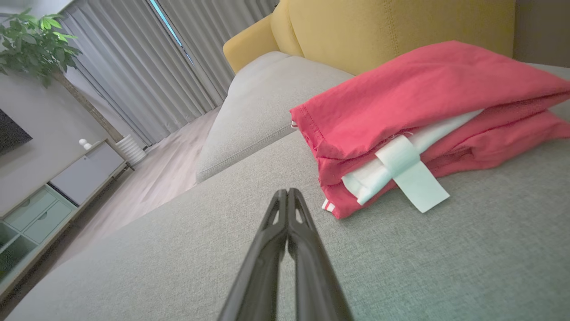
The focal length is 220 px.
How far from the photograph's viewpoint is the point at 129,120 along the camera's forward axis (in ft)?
11.227

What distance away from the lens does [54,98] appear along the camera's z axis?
2.474 meters

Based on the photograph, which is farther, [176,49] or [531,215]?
[176,49]

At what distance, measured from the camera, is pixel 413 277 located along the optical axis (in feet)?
0.457

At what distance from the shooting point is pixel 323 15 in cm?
71.6

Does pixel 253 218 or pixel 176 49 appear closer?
pixel 253 218

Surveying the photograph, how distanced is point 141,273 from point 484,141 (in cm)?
37.4

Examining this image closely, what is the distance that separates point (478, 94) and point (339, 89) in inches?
4.68

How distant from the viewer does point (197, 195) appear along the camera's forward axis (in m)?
0.375

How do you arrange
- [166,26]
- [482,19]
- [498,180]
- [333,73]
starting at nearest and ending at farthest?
1. [498,180]
2. [482,19]
3. [333,73]
4. [166,26]

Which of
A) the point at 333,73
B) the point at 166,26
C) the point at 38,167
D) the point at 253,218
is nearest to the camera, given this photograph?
the point at 253,218

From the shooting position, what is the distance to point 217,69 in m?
3.246

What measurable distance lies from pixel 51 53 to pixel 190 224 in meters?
3.425

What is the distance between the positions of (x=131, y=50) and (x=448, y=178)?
159.01 inches

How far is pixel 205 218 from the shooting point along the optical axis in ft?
0.959

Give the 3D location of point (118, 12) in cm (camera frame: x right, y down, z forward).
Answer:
(-218.8, -217.7, 275.7)

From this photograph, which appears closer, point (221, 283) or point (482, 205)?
point (482, 205)

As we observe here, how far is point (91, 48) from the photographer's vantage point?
2898mm

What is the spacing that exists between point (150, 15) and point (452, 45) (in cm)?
383.1

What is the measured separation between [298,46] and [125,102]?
10.344ft

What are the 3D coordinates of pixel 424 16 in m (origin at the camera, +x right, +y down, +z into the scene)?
(0.278, -0.324, 0.424)

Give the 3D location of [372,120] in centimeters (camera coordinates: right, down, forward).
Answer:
(7.7, -5.1, 19.3)

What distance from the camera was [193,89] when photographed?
3.339 metres
